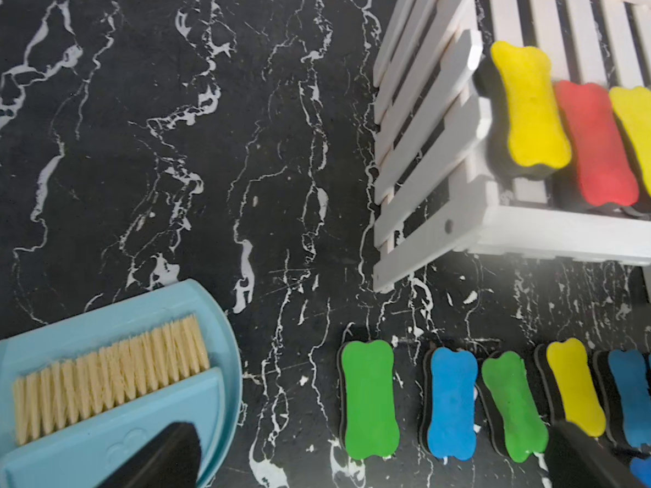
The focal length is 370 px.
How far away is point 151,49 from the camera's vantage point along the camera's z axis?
0.330 metres

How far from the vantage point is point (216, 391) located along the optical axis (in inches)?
10.03

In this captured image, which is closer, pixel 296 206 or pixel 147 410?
pixel 147 410

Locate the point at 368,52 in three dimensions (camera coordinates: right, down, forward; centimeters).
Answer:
(4.5, -17.8, 35.9)

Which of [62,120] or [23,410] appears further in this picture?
[62,120]

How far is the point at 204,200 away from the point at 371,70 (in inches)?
7.68

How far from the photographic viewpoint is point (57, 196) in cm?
29.1

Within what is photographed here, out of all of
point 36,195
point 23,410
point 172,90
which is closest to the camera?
point 23,410

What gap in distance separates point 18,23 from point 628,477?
1.449 feet

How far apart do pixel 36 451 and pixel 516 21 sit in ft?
1.222

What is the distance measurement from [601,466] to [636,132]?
19.0cm

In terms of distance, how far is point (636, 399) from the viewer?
0.916ft

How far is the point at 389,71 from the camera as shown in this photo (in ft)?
0.996

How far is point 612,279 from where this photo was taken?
12.90 inches

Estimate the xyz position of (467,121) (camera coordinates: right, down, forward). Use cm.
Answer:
(6.5, -5.2, 15.8)

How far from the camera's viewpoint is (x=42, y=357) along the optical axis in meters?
0.258

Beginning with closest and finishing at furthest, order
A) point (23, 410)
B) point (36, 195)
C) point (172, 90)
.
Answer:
point (23, 410) < point (36, 195) < point (172, 90)

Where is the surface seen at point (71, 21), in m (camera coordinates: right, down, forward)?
(-0.203, -0.171, 0.328)

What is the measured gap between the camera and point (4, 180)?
28.9 cm

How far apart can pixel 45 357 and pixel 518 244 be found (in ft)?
0.943

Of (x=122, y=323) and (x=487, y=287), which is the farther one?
(x=487, y=287)

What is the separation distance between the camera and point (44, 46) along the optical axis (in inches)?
12.57

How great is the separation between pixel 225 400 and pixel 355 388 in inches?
3.37
